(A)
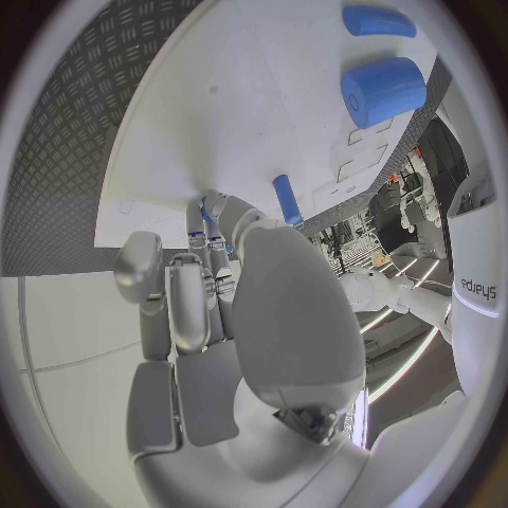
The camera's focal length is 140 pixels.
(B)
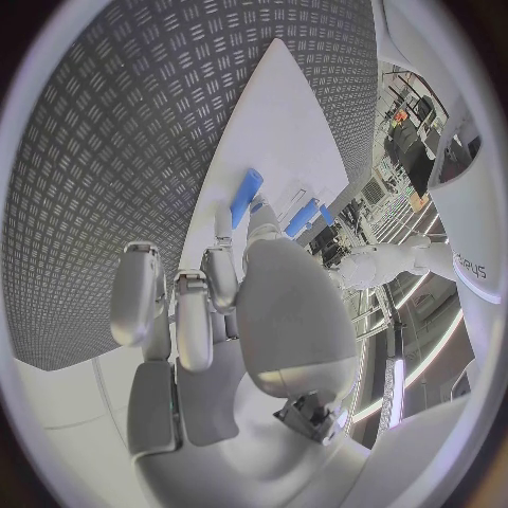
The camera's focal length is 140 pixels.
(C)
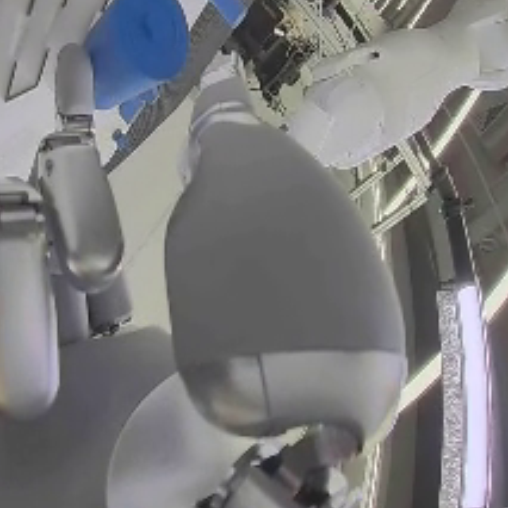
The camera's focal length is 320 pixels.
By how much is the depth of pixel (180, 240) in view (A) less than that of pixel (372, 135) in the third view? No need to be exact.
6 in
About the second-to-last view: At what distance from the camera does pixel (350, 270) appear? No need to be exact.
14 in
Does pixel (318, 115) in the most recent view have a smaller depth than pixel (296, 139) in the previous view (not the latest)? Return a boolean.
false
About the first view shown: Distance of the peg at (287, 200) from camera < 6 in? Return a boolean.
true
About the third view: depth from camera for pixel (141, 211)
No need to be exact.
46 in
